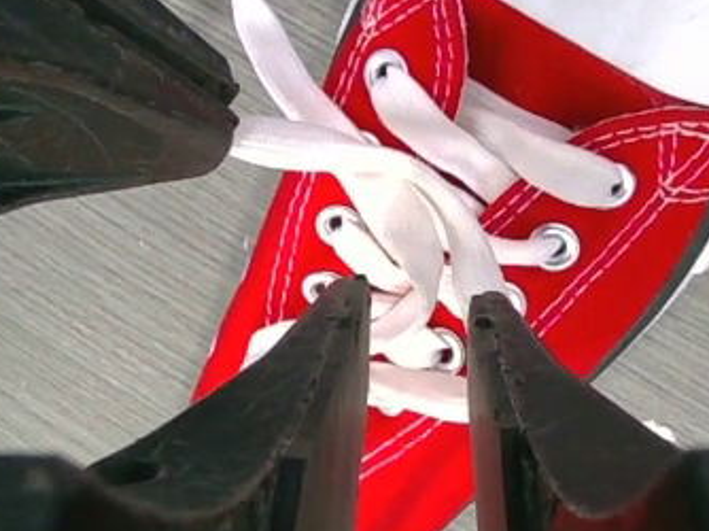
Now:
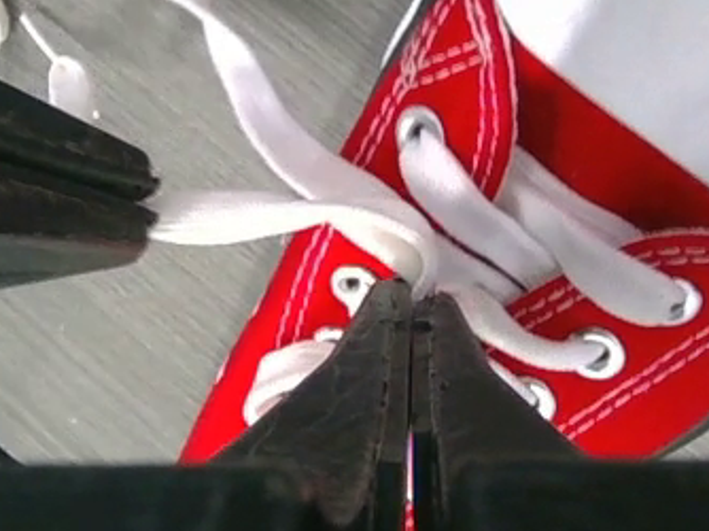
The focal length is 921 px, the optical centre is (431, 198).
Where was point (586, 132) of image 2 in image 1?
[524, 46]
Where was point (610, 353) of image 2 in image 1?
[566, 244]
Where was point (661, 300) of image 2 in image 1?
[603, 182]
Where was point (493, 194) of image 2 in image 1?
[453, 114]
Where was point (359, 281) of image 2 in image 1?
[342, 219]
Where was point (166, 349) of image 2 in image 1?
[131, 384]
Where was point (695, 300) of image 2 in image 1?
[630, 179]
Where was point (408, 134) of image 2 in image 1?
[376, 75]
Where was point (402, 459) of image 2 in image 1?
on the gripper
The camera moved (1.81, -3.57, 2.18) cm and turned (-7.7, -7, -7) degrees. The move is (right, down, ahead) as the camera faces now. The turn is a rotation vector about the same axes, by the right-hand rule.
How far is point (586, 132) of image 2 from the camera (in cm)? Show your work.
Match in image 1: (524, 46)
Lens distortion: small
Corrected for the turn = (524, 46) rotated by (7.7, 7, 7) degrees = (671, -69)
Disparity in y = -69 - 132 = -201 px
Pixels from centre = -69 - 198 = -267 px
Depth = (focal length * move down - pixels from centre * move ahead) / disparity = (921 * (-3.57) - (-267) * 2.18) / (-201) = (-3287.97 - (-582.06)) / (-201) = -2705.91 / (-201) = 13.5 cm
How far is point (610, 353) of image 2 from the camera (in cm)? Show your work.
Match in image 1: (566, 244)
Lens distortion: small
Corrected for the turn = (566, 244) rotated by (7.7, 7, 7) degrees = (685, 143)
Disparity in y = 143 - 353 = -210 px
Pixels from centre = 143 - 198 = -55 px
Depth = (focal length * move down - pixels from centre * move ahead) / disparity = (921 * (-3.57) - (-55) * 2.18) / (-210) = (-3287.97 - (-119.9)) / (-210) = -3168.07 / (-210) = 15.1 cm
